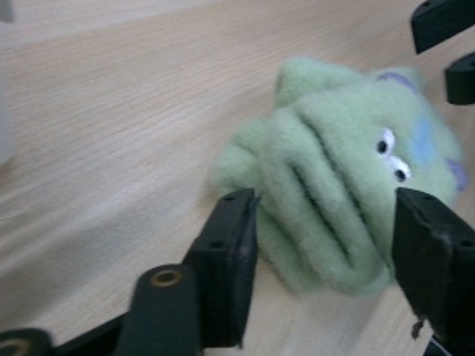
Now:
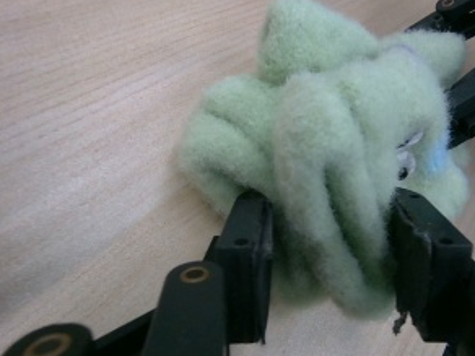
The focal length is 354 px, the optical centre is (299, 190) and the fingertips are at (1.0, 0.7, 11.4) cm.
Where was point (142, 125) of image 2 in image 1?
[181, 145]
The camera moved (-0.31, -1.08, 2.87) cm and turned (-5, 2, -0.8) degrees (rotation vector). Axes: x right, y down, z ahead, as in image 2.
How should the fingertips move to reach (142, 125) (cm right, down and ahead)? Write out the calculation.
Match in image 1: (181, 145)
Lens distortion: small
With the camera's turn undone = (181, 145) rotated by (5, -2, 0.8) degrees = (166, 111)
Parallax in x = 166 - 142 = 24 px
Pixels from centre = 166 - 299 = -133 px
Depth = (focal length · move right - pixels from centre · move ahead) / parallax = (354 · (-0.31) - (-133) · 2.87) / 24 = (-109.74 - (-381.71)) / 24 = 271.97 / 24 = 11.3 cm
Right of the camera = (x - centre x) · depth / focal length = (142 - 299) · 11.3 / 354 = -5.0 cm
Down from the camera = (y - centre y) · depth / focal length = (125 - 190) · 11.3 / 354 = -2.1 cm
Offset = (right, down, depth) - fingertips = (-5.0, -2.1, 11.3) - (1.0, 0.7, 11.4) = (-6.0, -2.8, -0.1) cm
Would the fingertips close on that exact spot? no
